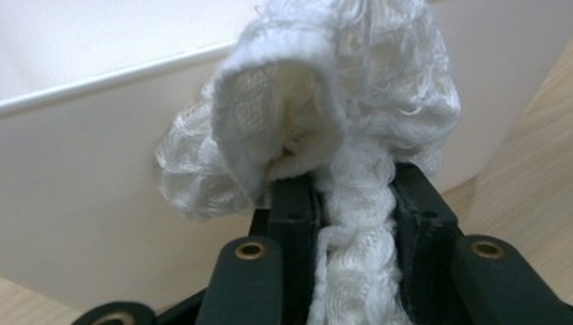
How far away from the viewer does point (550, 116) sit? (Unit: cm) 25.4
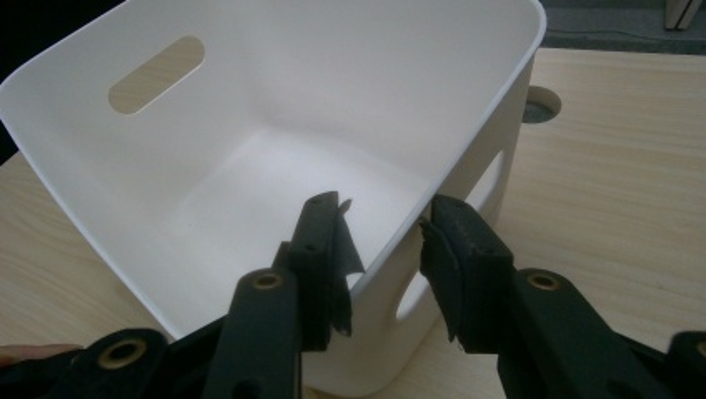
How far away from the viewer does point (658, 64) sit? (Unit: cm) 30.4
